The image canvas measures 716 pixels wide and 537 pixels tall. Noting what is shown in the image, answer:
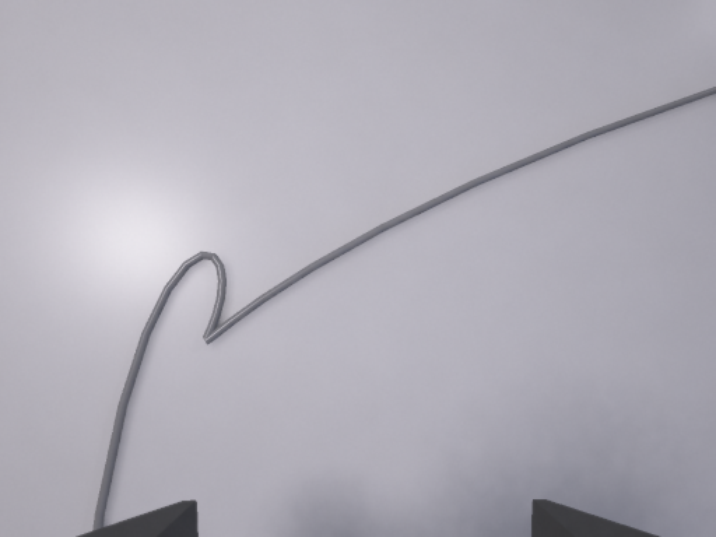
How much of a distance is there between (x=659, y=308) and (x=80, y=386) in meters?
0.29

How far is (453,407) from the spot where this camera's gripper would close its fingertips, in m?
0.11

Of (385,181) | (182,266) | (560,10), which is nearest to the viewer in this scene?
(182,266)

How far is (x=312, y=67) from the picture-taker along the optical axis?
9.65 inches

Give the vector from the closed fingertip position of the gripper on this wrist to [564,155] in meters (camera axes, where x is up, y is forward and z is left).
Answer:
(0.132, 0.125, -0.112)

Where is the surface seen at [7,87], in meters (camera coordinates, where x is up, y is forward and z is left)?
(0.090, 0.228, 0.174)

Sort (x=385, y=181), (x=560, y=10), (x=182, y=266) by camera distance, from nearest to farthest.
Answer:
(x=182, y=266) < (x=385, y=181) < (x=560, y=10)

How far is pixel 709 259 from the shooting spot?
0.25 metres

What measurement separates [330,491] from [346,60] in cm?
21.9

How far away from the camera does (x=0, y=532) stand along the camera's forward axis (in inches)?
7.84

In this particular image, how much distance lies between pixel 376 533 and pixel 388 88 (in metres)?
0.22

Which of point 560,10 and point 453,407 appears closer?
point 453,407

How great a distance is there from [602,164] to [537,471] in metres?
0.17

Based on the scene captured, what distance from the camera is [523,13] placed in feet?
0.86

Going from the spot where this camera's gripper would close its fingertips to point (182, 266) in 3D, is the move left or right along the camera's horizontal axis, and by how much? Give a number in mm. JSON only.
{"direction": "left", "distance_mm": 86}

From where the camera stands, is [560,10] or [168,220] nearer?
[168,220]

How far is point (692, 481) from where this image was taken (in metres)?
0.23

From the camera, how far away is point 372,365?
8.87 inches

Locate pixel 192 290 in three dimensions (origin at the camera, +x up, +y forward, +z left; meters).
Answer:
(-0.010, 0.222, 0.080)

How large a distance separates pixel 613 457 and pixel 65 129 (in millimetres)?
319

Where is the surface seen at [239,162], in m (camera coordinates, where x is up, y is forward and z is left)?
(0.054, 0.234, 0.060)

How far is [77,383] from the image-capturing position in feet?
0.69

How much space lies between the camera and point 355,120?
24.3 centimetres

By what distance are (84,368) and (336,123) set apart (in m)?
0.17

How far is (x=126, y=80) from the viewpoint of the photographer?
0.768ft
